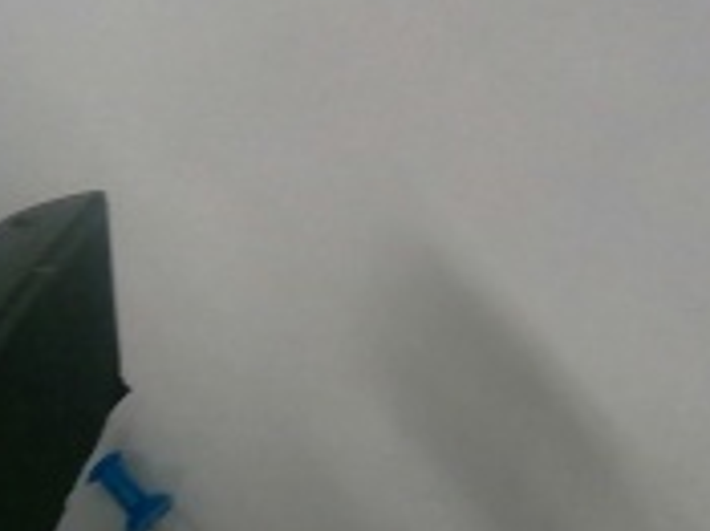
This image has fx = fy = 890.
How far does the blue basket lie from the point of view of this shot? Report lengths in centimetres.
Not in view
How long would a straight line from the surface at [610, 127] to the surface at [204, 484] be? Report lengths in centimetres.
Around 10 centimetres
